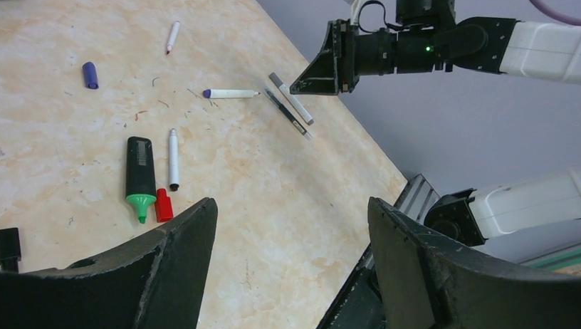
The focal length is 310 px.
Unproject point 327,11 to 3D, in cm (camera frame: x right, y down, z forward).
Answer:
(8.9, -37.4, 74.7)

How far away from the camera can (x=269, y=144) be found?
47.1 centimetres

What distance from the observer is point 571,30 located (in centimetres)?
31.3

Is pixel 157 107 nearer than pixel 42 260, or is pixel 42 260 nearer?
pixel 42 260

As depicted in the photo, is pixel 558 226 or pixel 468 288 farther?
pixel 558 226

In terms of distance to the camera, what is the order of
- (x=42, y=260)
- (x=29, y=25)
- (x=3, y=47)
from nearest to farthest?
1. (x=42, y=260)
2. (x=3, y=47)
3. (x=29, y=25)

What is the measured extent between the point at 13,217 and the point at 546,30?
0.53 m

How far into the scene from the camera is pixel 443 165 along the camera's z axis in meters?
0.72

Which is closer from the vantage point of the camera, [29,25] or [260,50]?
[29,25]

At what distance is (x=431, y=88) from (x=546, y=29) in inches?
14.15

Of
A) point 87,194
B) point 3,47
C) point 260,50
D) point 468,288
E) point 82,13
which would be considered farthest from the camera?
point 260,50

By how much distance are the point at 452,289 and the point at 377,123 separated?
2.407 ft

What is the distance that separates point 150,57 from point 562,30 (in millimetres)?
488

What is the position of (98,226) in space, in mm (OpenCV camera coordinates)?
(-168, 54, 268)

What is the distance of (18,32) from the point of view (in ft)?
1.06

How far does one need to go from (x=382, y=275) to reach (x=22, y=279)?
4.44 inches

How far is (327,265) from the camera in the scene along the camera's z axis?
405 mm

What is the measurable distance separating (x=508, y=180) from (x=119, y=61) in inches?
29.81

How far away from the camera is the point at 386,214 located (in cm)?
11.9

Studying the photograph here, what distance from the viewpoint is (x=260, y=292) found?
326 mm

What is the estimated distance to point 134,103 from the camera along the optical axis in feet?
1.19

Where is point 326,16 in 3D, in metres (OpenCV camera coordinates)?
(0.088, -0.362, 0.751)

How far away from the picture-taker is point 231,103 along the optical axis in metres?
0.47
